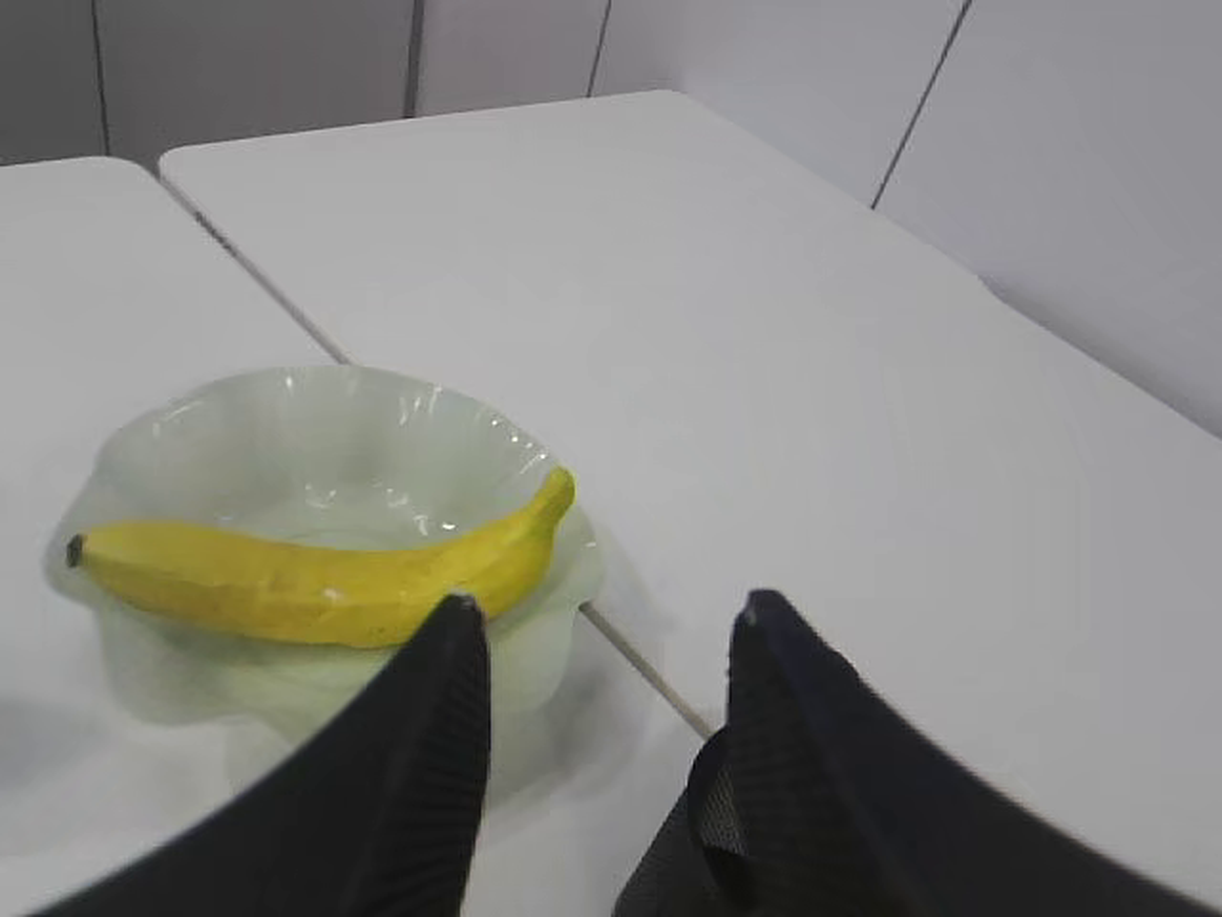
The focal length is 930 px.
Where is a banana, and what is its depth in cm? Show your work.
Position in the image: (306, 575)
Endpoints: (126, 601), (552, 547)
Size in the image = sqrt((552 - 126)^2 + (601 - 547)^2) = 429 px
True size ≈ 16.9 cm
Depth = focal length * true size / size in the image = 930 * 16.9 / 429 = 36.6 cm
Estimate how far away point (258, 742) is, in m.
0.38
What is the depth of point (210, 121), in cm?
132.1
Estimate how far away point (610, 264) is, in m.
0.75
